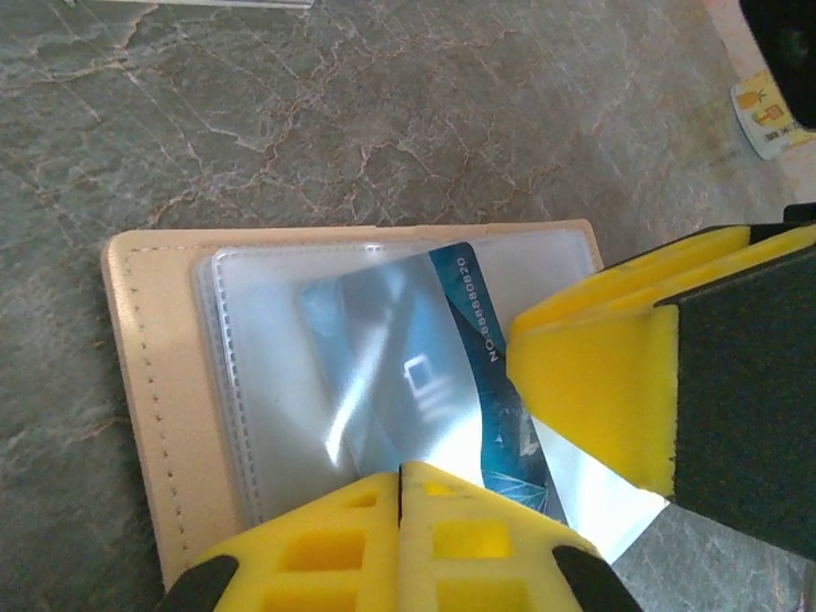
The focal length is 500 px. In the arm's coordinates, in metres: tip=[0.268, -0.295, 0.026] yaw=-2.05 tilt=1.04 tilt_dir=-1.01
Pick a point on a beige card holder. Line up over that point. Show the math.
Beige card holder: pixel (148, 264)
Where the gripper would land: (359, 495)
Offset right in the picture ≈ -0.049 m
Offset up in the picture ≈ 0.036 m
Picture right, in the arm's axes = (cos(yaw), sin(yaw)) = (cos(-2.05), sin(-2.05)) = (-0.461, -0.887)
Picture up, in the arm's axes = (-sin(yaw), cos(yaw)) = (0.887, -0.461)
Move = offset right * picture right + offset up * picture up = -0.049 * (-0.461, -0.887) + 0.036 * (0.887, -0.461) = (0.055, 0.027) m
New position = tip + move = (0.268, -0.295) + (0.055, 0.027) = (0.323, -0.268) m
Length of the move = sqrt(0.055^2 + 0.027^2) = 0.061 m
Already lined up (within 0.02 m)? 0.061 >= 0.02, so no
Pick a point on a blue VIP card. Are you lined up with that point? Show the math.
Blue VIP card: pixel (409, 341)
Where the gripper would land: (359, 495)
Offset right in the picture ≈ 0.005 m
Offset up in the picture ≈ 0.032 m
Picture right, in the arm's axes = (cos(yaw), sin(yaw)) = (cos(-2.05), sin(-2.05)) = (-0.461, -0.887)
Picture up, in the arm's axes = (-sin(yaw), cos(yaw)) = (0.887, -0.461)
Move = offset right * picture right + offset up * picture up = 0.005 * (-0.461, -0.887) + 0.032 * (0.887, -0.461) = (0.026, -0.019) m
New position = tip + move = (0.268, -0.295) + (0.026, -0.019) = (0.294, -0.314) m
Length of the move = sqrt(0.026^2 + (-0.019)^2) = 0.032 m
Lined up (within 0.02 m)? 0.032 >= 0.02, so no
